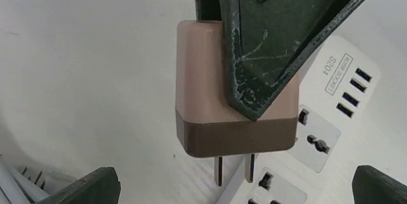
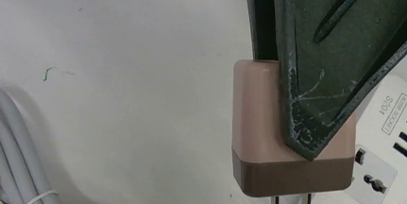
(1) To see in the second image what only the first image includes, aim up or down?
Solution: down
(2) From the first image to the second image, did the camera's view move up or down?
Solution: up
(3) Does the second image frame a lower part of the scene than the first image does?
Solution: no
